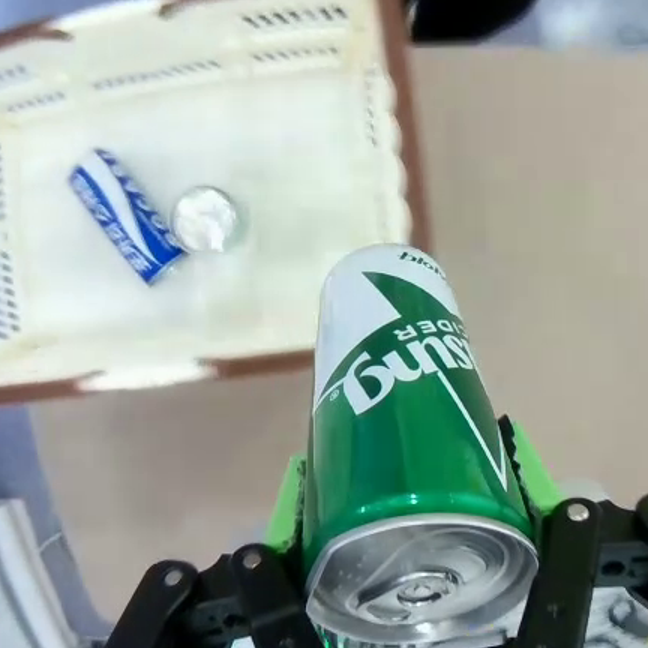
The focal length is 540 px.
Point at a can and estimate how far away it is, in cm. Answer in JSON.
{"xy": [422, 554], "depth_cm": 9.8}
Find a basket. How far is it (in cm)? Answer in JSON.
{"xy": [258, 89], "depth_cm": 49.5}
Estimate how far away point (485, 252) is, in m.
0.551
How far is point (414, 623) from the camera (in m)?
0.109
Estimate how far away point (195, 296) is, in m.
0.510
